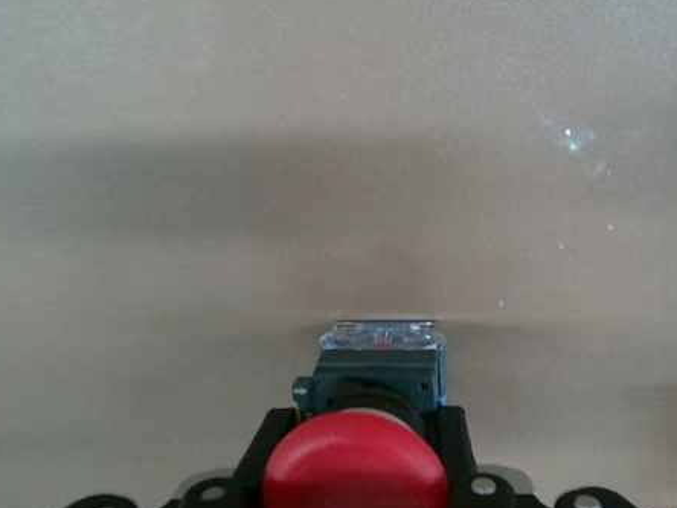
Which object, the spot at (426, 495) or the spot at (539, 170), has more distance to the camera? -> The spot at (539, 170)
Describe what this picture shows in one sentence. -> A red, rounded button-like part with a dark housing and a clear-topped block behind it sits on black bracketry at the bottom of the view, in front of a plain greyish-beige surface with a few bright specks.
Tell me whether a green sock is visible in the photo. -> No, there is no green sock in view.
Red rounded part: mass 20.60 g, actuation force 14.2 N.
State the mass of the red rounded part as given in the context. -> The mass of the red rounded part is 20.60 g.
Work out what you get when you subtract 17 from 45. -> It is 28.
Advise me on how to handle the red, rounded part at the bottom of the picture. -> Avoid pressing or knocking it unless you mean to, because it looks like a push button and could trigger something.
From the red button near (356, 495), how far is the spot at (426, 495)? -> Approx. 0.014 m
